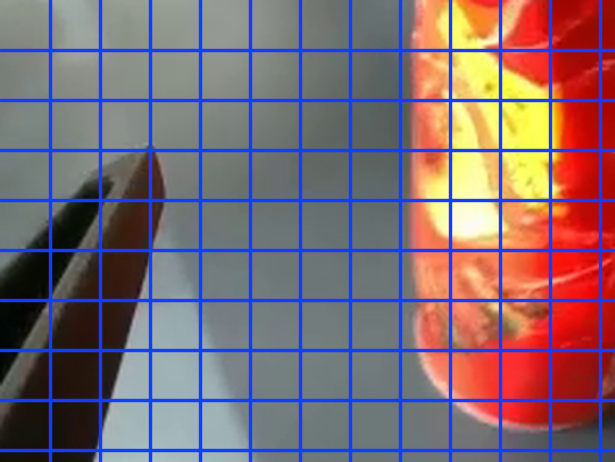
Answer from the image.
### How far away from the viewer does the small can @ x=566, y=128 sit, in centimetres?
13.6

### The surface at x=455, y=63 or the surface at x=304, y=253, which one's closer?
surface at x=455, y=63

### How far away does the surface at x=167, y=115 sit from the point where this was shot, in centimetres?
33.5

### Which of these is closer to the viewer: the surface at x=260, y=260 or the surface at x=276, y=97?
surface at x=260, y=260

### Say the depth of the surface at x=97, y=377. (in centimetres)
10.4

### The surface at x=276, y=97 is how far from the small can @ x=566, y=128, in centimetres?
20.6

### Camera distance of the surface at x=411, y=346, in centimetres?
25.9

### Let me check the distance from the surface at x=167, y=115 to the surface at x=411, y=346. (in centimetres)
13.9

